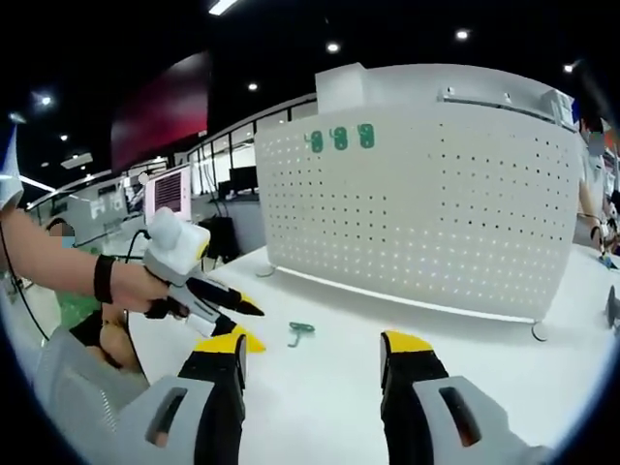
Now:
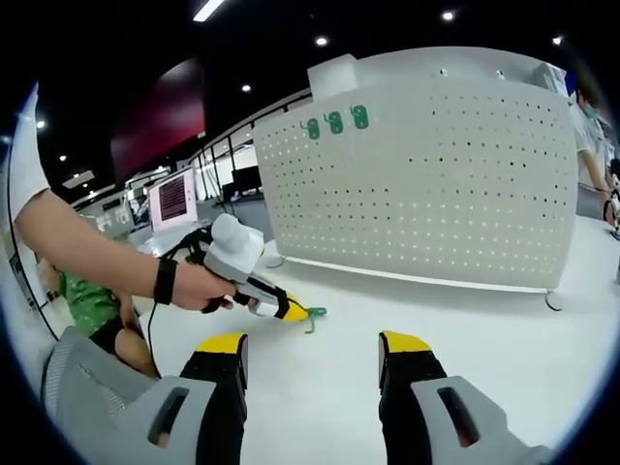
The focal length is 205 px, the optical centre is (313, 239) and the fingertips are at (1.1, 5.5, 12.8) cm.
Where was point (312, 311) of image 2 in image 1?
[300, 326]
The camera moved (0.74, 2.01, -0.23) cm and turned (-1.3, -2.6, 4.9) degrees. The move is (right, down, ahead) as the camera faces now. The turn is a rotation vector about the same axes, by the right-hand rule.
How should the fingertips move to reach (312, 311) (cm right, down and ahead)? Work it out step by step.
Same point in image 1: (300, 326)
Lens distortion: too large to triangulate
Depth by eye ≈ 32.8 cm
Right of the camera ≈ -0.2 cm
Down from the camera ≈ 12.0 cm
From the fingertips = (right, down, depth) − fingertips = (-0.2, 12.0, 32.8) − (1.1, 5.5, 12.8) = (-1.3, 6.5, 20.0) cm
Would the fingertips close on that exact spot? no
